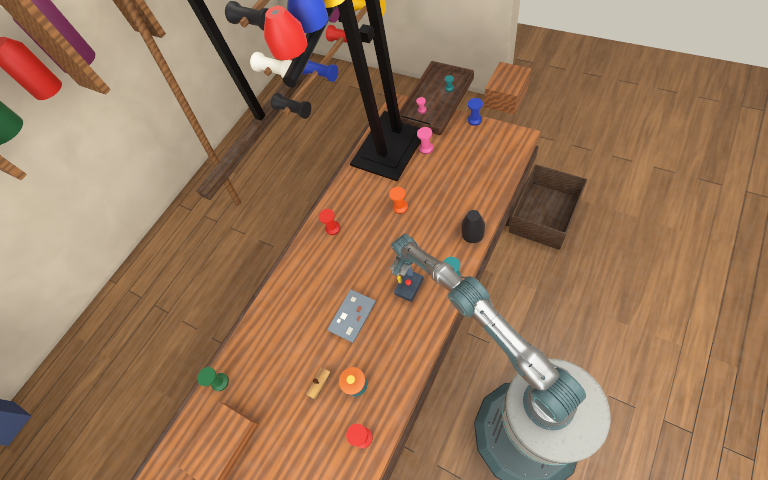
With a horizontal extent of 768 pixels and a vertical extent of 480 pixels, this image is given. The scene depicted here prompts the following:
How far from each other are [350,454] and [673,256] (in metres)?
2.327

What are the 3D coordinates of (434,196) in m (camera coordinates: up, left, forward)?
(0.226, -0.263, 2.315)

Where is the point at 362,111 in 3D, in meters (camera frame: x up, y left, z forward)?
(1.103, 0.185, 3.820)

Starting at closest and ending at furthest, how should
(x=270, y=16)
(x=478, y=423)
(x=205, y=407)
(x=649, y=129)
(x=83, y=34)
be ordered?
(x=270, y=16) < (x=205, y=407) < (x=478, y=423) < (x=83, y=34) < (x=649, y=129)

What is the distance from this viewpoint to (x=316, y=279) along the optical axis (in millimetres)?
2193

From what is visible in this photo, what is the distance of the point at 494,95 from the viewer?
244.0 cm

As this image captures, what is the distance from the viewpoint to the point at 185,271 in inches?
130.91

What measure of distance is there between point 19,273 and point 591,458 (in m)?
3.555

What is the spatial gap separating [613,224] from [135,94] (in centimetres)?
336.8

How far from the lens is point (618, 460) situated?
2332 millimetres

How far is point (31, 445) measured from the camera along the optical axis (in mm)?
2873

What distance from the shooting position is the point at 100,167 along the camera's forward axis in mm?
3031

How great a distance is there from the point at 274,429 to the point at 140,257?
222.2cm

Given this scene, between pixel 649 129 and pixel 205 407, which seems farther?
pixel 649 129

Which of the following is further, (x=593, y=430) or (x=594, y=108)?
(x=594, y=108)

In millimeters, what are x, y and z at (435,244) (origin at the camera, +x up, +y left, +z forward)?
(-22, -252, 2181)

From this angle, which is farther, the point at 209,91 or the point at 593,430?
the point at 209,91

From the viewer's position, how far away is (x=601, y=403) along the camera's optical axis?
152.4 centimetres

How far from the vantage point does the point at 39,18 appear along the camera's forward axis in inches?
76.04

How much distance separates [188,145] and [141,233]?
0.794m

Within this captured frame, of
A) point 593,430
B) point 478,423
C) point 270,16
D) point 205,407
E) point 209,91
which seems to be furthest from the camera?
point 209,91

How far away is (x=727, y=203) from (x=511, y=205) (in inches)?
67.24

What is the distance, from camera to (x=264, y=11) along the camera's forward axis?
6.692 feet
